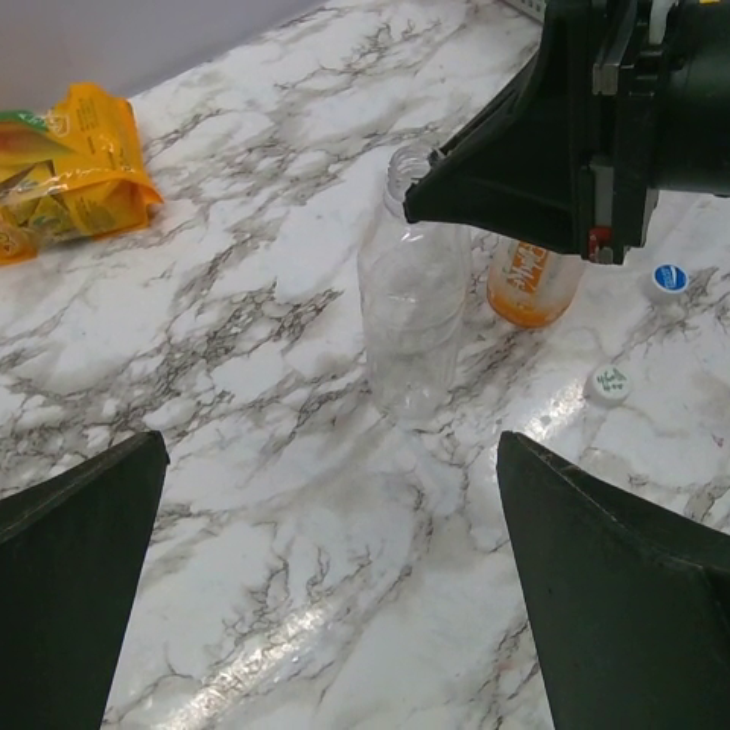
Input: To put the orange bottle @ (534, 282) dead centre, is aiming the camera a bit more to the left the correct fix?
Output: no
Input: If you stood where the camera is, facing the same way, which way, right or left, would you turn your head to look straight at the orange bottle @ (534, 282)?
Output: right
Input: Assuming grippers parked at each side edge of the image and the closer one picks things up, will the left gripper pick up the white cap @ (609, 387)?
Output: no
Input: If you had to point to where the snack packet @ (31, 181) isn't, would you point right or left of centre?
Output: right
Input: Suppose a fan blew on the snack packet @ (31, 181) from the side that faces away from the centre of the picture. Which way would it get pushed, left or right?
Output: right
